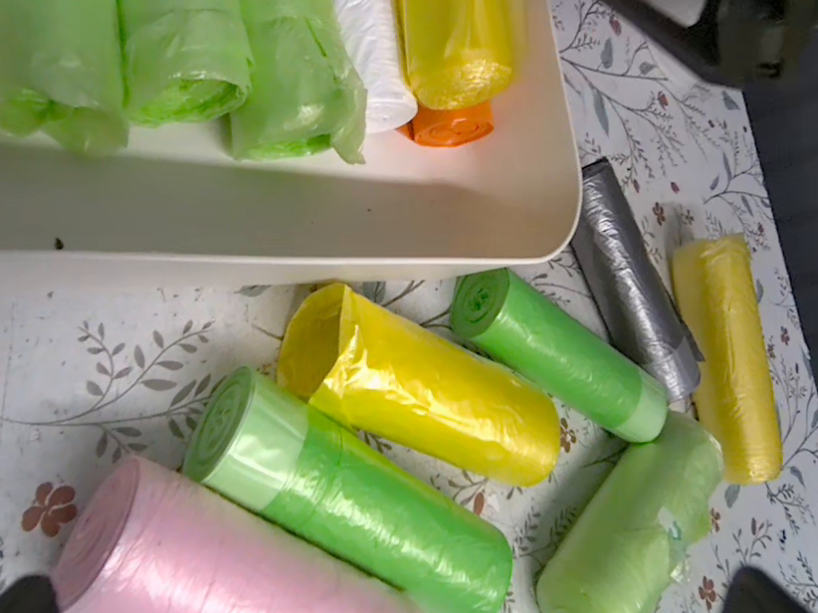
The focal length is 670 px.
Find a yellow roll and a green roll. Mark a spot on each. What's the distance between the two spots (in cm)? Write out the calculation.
Yellow roll: at (361, 361), depth ~ 26.5 cm
Green roll: at (269, 453), depth ~ 24.1 cm
Difference across the image ~ 4.2 cm
Depth difference = 26.5 - 24.1 = 2.4 cm
Distance = sqrt(difference across the image**2 + depth difference**2) = sqrt(4.2**2 + 2.4**2) = 4.8 cm
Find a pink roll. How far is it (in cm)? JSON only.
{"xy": [189, 585], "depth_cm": 20.7}
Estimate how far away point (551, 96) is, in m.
0.340
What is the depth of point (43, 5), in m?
0.214
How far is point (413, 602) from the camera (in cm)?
26.8
